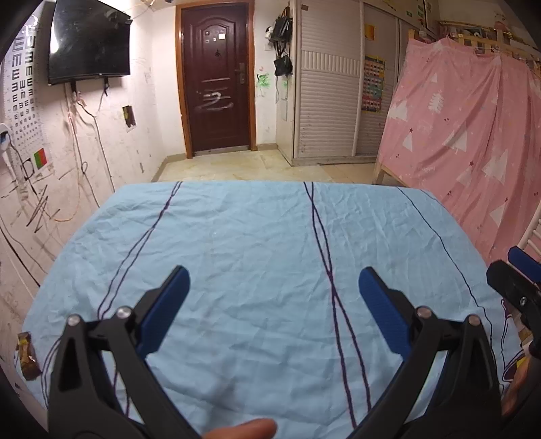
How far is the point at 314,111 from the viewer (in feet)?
6.20

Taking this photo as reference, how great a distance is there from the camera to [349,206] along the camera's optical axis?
27.0 cm

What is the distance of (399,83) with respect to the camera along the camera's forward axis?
1.30 meters

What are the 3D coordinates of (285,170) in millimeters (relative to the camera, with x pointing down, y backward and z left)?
(-443, -2122, -119)

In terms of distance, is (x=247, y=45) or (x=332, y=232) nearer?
(x=332, y=232)

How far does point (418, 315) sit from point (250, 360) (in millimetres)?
111

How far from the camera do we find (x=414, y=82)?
114.8 centimetres

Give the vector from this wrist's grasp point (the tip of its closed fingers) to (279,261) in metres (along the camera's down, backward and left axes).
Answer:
(0.011, -0.064, -0.005)

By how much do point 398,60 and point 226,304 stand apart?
2905 millimetres

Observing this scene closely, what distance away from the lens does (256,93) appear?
2.18 m

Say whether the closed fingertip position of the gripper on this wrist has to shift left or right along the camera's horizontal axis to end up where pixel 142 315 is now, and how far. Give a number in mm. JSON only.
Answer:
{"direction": "left", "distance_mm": 51}

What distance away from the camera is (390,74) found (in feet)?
5.81

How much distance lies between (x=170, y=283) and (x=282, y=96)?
232.7 centimetres

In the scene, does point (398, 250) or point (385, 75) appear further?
point (385, 75)

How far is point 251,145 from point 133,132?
4.897 feet

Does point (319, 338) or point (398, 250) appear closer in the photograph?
point (319, 338)

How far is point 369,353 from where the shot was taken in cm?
11.5

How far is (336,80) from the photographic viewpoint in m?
1.72

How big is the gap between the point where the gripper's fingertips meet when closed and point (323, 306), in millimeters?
62

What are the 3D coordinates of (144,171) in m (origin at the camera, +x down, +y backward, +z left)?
(-0.397, -1.660, 1.216)

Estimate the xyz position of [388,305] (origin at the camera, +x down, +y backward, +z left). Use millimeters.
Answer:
(40, -75, -50)

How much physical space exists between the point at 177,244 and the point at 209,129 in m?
2.50

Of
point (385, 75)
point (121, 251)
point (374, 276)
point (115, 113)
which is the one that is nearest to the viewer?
point (374, 276)

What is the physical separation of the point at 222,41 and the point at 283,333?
2.68 m

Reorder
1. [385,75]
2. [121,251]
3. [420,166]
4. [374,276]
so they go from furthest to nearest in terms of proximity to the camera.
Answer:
1. [385,75]
2. [420,166]
3. [121,251]
4. [374,276]

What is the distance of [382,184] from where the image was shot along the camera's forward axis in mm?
1856

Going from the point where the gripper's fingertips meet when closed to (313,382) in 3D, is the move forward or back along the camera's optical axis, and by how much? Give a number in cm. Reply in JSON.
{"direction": "back", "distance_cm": 2.9}
